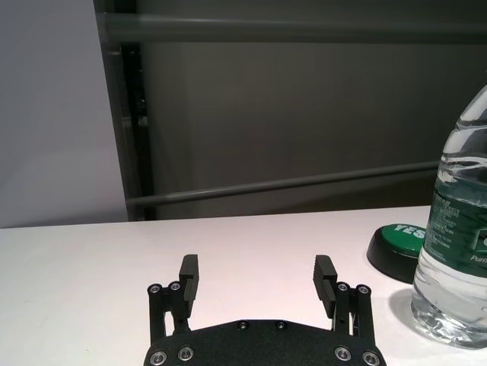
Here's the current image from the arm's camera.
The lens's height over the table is 21.2 cm.
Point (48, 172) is 8.3 cm above the table.
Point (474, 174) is 14.7 cm above the table.
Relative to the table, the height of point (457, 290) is 5.5 cm.
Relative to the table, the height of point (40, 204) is 3.2 cm.
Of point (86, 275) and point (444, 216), point (86, 275) is lower.
